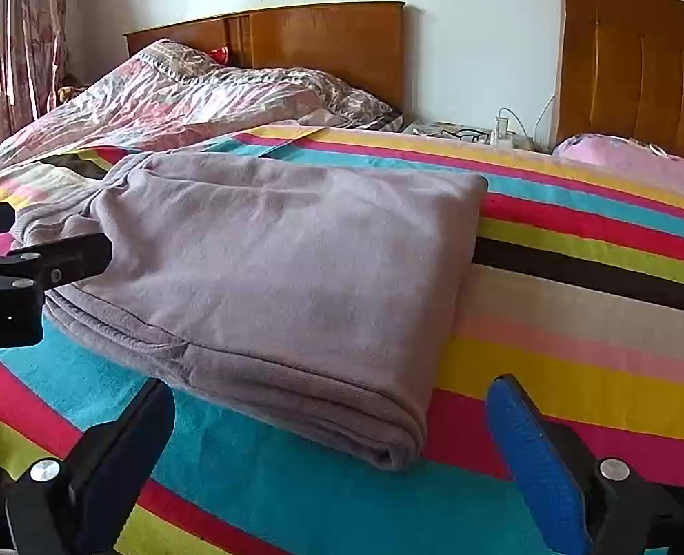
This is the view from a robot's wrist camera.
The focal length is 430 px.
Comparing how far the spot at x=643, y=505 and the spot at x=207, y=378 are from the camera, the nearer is the spot at x=643, y=505.
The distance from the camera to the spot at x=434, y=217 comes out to 26.5 cm.
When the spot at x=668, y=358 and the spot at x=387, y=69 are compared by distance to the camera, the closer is the spot at x=668, y=358.
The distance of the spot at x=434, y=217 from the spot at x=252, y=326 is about 14.0 cm.
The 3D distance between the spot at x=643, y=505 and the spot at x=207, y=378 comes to 16.7 cm.
